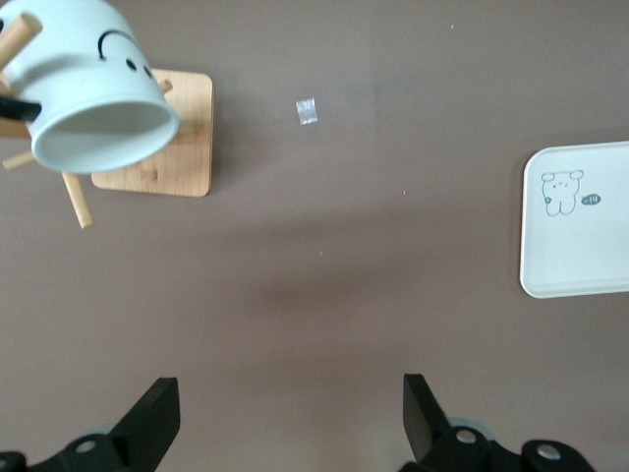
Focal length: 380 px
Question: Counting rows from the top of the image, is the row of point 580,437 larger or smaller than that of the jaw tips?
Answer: The row number is larger for point 580,437.

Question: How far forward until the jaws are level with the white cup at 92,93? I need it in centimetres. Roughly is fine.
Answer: 8 centimetres or so.

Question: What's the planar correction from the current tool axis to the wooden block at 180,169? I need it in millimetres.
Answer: It's 180 millimetres to the left and 128 millimetres up in the gripper's frame.

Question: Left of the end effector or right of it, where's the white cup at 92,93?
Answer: Hmm, left.

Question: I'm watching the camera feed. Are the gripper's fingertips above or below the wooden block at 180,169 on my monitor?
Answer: The gripper's fingertips appear below the wooden block at 180,169 in the frame.

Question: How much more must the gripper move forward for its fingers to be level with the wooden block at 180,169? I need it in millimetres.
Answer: Roughly 372 millimetres.

